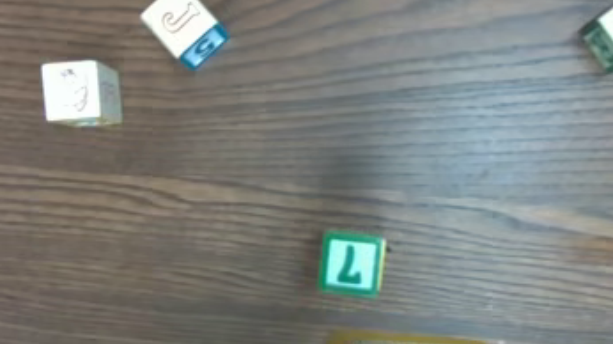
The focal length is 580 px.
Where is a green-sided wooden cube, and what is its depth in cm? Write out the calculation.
Pixel: (353, 258)
Edges: (320, 259), (384, 268)
Span in pixels = √((384 - 320)² + (268 - 259)²) = 65 px
Actual span ≈ 3.1 cm
Distance = focal length · actual span / span in pixels = 580 · 3.1 / 65 = 27.7 cm
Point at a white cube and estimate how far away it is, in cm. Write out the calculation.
Pixel: (82, 82)
Edges: (79, 61), (84, 124)
Span in pixels = √((84 - 79)² + (124 - 61)²) = 63 px
Actual span ≈ 3.4 cm
Distance = focal length · actual span / span in pixels = 580 · 3.4 / 63 = 31.3 cm
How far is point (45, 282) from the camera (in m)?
0.341
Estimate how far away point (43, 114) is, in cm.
33.6
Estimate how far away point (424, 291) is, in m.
0.344
